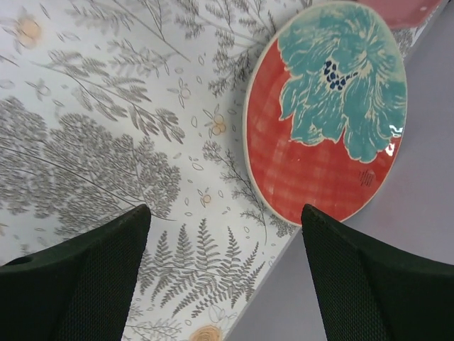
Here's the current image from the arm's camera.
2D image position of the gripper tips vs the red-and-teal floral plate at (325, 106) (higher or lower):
lower
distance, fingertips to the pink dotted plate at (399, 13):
307 mm
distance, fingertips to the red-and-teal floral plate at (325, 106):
187 mm
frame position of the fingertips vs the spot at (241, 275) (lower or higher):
higher
